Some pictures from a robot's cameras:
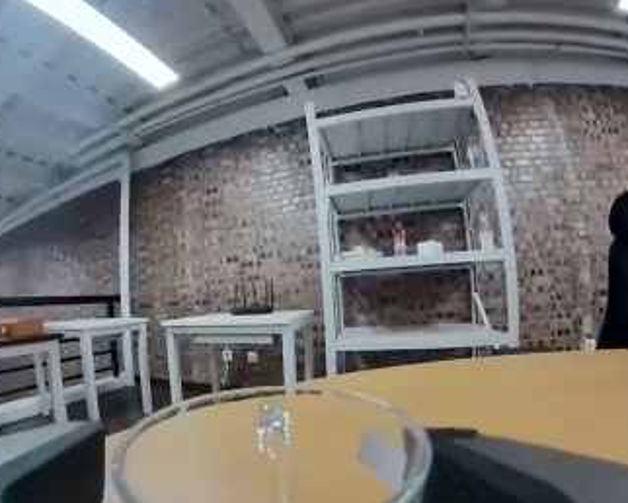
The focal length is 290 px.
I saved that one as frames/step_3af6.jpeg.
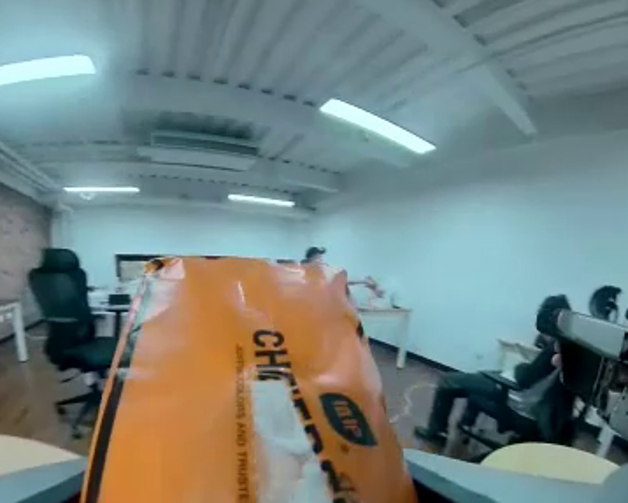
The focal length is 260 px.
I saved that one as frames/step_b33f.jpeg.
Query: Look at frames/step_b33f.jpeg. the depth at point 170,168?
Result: 4.62 meters.
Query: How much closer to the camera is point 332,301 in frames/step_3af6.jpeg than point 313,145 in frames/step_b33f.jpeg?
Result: 2.77 meters.
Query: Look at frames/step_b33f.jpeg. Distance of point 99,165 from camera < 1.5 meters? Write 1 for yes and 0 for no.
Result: 0
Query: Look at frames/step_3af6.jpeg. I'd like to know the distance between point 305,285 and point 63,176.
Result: 4.11 meters.
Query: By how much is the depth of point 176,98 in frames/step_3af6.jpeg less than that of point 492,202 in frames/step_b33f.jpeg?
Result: 0.78 meters.
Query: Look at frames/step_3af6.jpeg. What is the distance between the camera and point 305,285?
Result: 2.43 meters.
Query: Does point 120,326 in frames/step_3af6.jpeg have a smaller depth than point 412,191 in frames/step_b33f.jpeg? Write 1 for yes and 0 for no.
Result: 1
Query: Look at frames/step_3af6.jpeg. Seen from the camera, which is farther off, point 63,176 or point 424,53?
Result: Point 63,176.
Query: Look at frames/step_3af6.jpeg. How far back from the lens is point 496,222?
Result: 2.13 meters.
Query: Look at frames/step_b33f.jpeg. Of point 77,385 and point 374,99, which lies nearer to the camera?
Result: Point 77,385.
